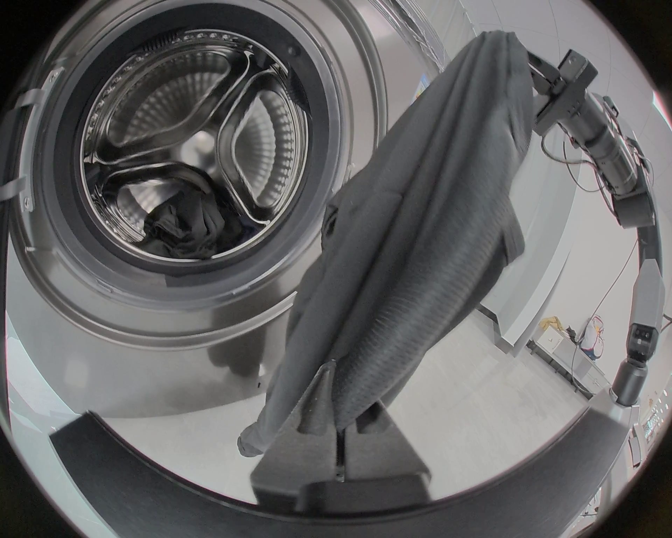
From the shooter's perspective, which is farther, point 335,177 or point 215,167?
point 215,167

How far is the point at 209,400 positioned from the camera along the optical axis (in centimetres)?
26.0

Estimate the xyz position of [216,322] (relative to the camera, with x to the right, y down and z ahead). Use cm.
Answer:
(-15.7, 7.1, 20.7)

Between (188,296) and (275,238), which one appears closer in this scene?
(188,296)

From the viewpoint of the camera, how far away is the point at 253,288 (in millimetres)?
221

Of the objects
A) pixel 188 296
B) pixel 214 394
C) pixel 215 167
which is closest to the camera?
pixel 188 296

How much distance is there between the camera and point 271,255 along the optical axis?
215 millimetres

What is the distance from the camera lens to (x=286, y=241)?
0.22m

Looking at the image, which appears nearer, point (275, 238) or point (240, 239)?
point (275, 238)

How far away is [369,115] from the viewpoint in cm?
18.9

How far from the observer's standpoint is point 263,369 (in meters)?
0.31

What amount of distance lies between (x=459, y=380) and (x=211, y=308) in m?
1.00

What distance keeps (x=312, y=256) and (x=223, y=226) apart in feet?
0.52

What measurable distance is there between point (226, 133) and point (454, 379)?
3.899 ft

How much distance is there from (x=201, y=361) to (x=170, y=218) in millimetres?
221

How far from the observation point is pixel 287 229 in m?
0.23

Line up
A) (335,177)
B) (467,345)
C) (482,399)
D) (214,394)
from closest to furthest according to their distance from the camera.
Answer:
(335,177)
(214,394)
(482,399)
(467,345)

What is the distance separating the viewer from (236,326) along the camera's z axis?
9.01 inches

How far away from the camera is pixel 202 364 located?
0.21 m

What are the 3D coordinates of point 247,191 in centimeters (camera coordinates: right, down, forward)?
(-22.1, -19.3, 40.6)

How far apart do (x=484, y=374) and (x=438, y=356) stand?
14.59 inches

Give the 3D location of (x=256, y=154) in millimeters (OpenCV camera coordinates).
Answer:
(-193, -275, 374)

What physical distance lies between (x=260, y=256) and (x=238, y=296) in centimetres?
5.8
